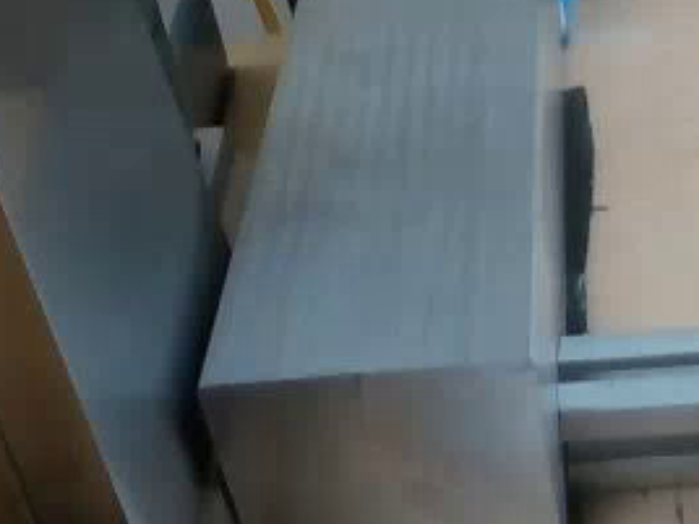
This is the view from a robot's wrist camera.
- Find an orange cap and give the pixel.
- Not found
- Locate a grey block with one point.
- (400, 118)
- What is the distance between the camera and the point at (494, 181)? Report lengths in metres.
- About 0.407m
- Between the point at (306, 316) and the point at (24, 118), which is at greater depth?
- The point at (306, 316)
